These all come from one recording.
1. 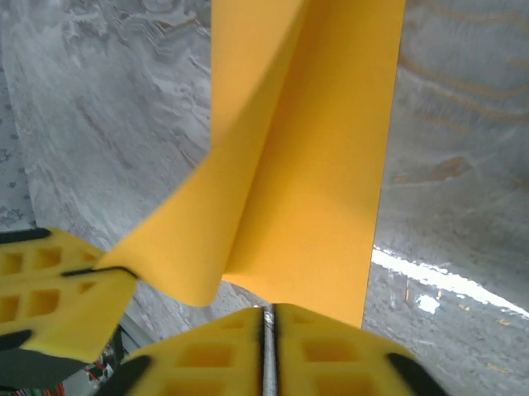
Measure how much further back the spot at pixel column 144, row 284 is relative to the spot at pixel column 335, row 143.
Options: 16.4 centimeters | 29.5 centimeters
16.4 centimeters
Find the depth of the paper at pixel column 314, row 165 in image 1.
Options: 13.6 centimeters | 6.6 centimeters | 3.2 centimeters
13.6 centimeters
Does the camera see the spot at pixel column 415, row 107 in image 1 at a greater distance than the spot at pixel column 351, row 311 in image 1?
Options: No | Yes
No
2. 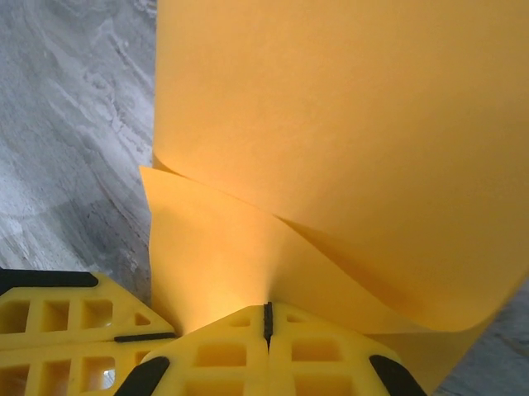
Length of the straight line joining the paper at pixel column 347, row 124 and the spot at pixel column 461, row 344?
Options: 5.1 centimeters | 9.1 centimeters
5.1 centimeters
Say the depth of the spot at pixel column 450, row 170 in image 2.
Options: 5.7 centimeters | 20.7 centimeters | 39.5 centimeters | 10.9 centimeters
5.7 centimeters
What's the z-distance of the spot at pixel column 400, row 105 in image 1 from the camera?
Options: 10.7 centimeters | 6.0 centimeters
10.7 centimeters
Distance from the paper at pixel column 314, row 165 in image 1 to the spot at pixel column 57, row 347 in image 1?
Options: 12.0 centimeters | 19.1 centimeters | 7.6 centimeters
12.0 centimeters
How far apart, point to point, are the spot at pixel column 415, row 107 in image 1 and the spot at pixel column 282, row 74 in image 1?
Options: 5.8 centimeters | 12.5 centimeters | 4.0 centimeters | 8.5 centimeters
5.8 centimeters
